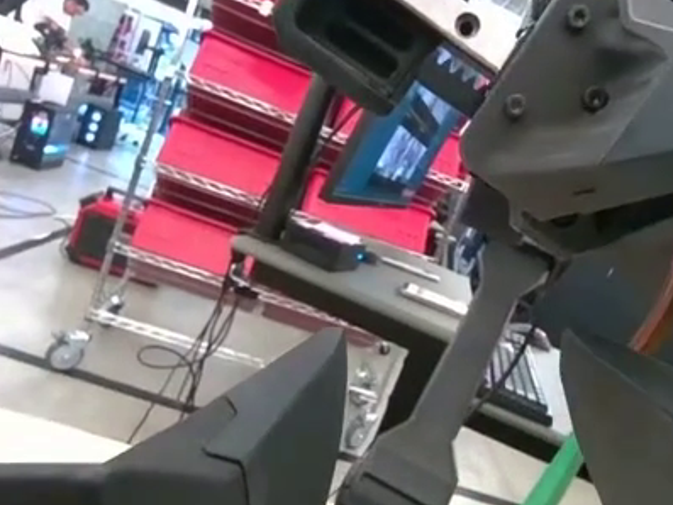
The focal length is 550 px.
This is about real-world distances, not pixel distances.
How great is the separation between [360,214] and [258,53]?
0.729 metres

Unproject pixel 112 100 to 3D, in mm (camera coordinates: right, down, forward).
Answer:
(-1880, -1291, 4955)

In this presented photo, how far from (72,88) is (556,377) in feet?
15.444

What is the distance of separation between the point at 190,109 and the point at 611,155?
88.55 inches

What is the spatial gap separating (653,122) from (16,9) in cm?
519.2

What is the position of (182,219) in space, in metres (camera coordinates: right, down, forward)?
(-0.594, -0.129, 2.252)

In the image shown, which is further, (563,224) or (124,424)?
(124,424)

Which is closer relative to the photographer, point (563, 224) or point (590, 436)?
point (590, 436)

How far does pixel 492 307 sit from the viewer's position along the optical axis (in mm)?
477

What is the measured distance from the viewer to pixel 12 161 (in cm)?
449.5

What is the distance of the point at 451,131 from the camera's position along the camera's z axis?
1380 mm

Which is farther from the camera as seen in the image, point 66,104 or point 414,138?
point 66,104

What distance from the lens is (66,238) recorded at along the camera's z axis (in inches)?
133.85

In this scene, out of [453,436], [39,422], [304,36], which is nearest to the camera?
[304,36]

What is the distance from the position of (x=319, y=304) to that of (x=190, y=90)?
146.8 centimetres

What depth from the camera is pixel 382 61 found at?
0.151m

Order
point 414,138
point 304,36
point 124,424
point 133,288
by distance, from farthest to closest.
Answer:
point 133,288 → point 124,424 → point 414,138 → point 304,36

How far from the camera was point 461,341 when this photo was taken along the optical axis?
0.464 meters

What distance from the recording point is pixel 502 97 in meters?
0.126

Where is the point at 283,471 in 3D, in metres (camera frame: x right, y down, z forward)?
(-0.007, 0.029, 0.073)

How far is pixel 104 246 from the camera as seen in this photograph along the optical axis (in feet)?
10.158

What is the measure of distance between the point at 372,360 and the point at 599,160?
112.82 inches

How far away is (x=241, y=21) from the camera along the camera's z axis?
2.093m
